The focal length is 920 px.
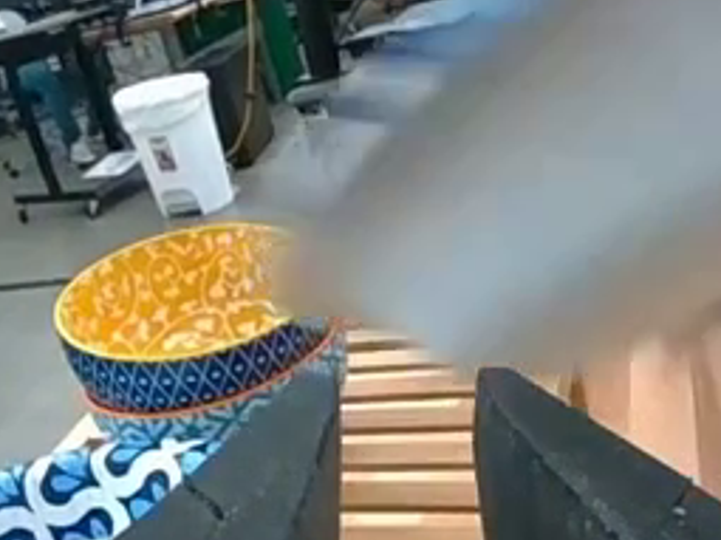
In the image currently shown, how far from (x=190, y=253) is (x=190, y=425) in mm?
113

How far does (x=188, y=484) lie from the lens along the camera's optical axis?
74 millimetres

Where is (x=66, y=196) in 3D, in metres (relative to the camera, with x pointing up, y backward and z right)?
(0.353, -4.337, -1.414)

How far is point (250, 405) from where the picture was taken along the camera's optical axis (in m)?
0.36

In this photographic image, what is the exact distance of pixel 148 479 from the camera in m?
0.33

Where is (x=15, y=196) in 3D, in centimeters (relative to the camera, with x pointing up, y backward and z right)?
(39.4, -482.9, -185.3)

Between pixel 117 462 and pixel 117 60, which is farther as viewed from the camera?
pixel 117 60

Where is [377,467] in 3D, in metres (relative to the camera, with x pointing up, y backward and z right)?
(-0.085, -0.395, 0.007)

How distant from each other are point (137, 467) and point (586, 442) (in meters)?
0.28

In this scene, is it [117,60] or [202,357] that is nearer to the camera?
[202,357]

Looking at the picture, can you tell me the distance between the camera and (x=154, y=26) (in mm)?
4345

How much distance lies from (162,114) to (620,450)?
3.88 metres

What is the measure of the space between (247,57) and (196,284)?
13.853 ft

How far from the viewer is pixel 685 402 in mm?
673

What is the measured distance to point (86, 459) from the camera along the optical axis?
341mm

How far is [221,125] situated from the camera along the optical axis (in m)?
4.16

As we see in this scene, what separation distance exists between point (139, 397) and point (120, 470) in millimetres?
28

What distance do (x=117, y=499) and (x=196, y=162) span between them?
12.020 ft

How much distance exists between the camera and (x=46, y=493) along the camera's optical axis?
1.101ft

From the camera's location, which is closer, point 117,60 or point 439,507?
point 439,507

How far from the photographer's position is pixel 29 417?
2.67 metres
